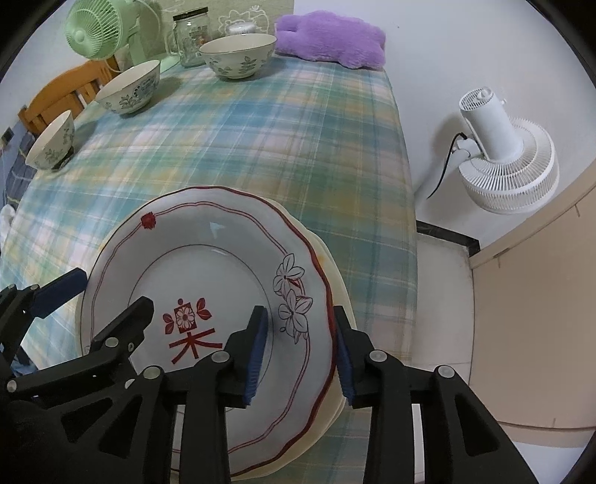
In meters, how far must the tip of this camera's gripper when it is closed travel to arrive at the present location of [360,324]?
0.063

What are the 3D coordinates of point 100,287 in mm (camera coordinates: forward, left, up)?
(114, 135, -23)

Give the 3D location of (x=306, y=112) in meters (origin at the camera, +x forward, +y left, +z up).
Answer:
(0.257, -0.013, 0.185)

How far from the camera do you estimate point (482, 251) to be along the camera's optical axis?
0.905m

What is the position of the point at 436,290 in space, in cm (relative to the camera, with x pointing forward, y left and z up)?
(94.4, -66.9, -17.1)

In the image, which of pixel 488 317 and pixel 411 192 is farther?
pixel 488 317

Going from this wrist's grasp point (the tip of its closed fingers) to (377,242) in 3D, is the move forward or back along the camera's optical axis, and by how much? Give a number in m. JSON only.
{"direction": "forward", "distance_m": 0.064}

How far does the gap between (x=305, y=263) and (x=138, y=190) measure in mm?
212

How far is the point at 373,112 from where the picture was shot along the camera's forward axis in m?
0.269

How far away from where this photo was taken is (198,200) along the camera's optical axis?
0.435 feet

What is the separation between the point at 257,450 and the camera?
0.270 feet

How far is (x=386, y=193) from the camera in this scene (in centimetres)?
21.4

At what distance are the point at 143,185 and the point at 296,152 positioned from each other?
17.5 centimetres

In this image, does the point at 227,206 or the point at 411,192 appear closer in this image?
the point at 227,206

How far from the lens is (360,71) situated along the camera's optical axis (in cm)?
32.9

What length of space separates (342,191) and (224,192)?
0.120 metres

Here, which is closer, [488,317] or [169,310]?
[169,310]

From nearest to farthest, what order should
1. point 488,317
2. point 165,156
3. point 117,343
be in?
point 117,343
point 165,156
point 488,317

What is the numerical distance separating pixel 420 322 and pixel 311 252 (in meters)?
0.997

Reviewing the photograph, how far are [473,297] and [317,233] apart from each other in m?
1.203

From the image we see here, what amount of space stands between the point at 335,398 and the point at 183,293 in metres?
0.109

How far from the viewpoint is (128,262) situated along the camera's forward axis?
0.417 ft

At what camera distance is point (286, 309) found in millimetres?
121

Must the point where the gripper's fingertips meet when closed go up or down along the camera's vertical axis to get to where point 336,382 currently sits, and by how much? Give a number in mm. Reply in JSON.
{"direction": "down", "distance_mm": 19}

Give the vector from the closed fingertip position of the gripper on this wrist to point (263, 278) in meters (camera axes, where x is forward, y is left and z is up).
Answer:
(0.003, 0.020, 0.023)

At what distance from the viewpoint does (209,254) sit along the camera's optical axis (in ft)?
0.460

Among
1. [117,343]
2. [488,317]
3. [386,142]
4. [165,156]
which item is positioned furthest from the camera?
[488,317]
